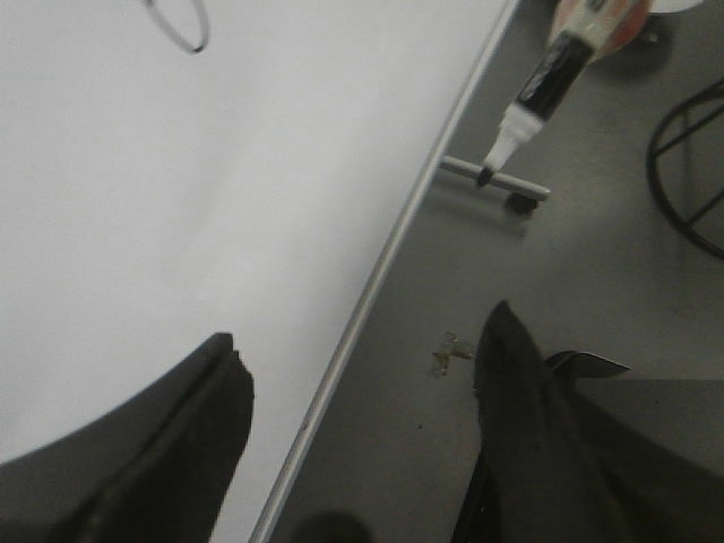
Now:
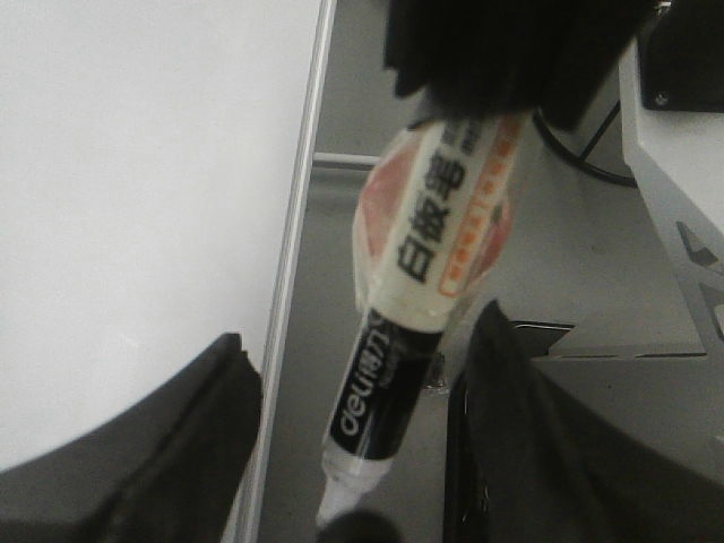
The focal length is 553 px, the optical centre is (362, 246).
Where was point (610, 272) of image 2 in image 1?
[687, 336]
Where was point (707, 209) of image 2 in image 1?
out of view
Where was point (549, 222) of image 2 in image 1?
[638, 273]
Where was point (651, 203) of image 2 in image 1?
out of view
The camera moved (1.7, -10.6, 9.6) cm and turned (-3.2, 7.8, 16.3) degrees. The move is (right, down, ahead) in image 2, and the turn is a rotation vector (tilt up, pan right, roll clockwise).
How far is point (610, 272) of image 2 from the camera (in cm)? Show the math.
Match in image 1: (687, 336)
Lens distortion: small
Corrected for the turn = (687, 336) rotated by (3.2, -7.8, -16.3) degrees = (600, 222)
Disparity in y = 222 − 272 = -50 px
Pixels from centre = 222 − 246 = -24 px
Depth = (focal length × move down − pixels from centre × move ahead) / disparity = (553 × (-10.6) − (-24) × 9.6) / (-50) = (-5861.8 − (-230.4)) / (-50) = -5631.4 / (-50) = 112.6 cm
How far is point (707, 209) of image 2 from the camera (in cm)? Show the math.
Match in image 1: out of view, so can't triangulate
Depth ≈ 33.1 cm
